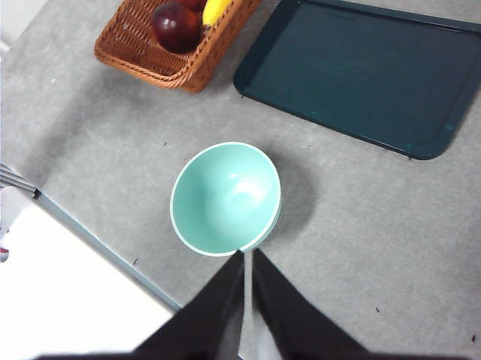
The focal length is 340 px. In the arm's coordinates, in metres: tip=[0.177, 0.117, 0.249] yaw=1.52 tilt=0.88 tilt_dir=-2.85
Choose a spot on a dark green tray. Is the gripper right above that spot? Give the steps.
Dark green tray: at (361, 71)
Spot straight below the gripper: (340, 310)
Offset right in the image ≈ 0.054 m
Offset up in the image ≈ 0.254 m
Image right, in the arm's axes = (cos(yaw), sin(yaw)) = (cos(1.52), sin(1.52)) = (0.051, 0.999)
Image up, in the arm's axes = (-sin(yaw), cos(yaw)) = (-0.999, 0.051)
Move = offset right · image right + offset up · image up = 0.054 · (0.051, 0.999) + 0.254 · (-0.999, 0.051) = (-0.251, 0.067) m
Target = tip + move = (0.177, 0.117) + (-0.251, 0.067) = (-0.074, 0.184) m
Length of the move = √((-0.251)² + 0.067²) = 0.260 m
Lined up (within 0.02 m)? 0.260 ≥ 0.02, so no
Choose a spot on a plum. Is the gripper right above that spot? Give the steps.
Plum: at (176, 25)
Spot straight below the gripper: (340, 310)
Offset right in the image ≈ -0.162 m
Offset up in the image ≈ 0.354 m
Image right, in the arm's axes = (cos(yaw), sin(yaw)) = (cos(1.52), sin(1.52)) = (0.051, 0.999)
Image up, in the arm's axes = (-sin(yaw), cos(yaw)) = (-0.999, 0.051)
Move = offset right · image right + offset up · image up = -0.162 · (0.051, 0.999) + 0.354 · (-0.999, 0.051) = (-0.362, -0.144) m
Target = tip + move = (0.177, 0.117) + (-0.362, -0.144) = (-0.185, -0.027) m
Length of the move = √((-0.362)² + (-0.144)²) = 0.390 m
Lined up (within 0.02 m)? 0.390 ≥ 0.02, so no
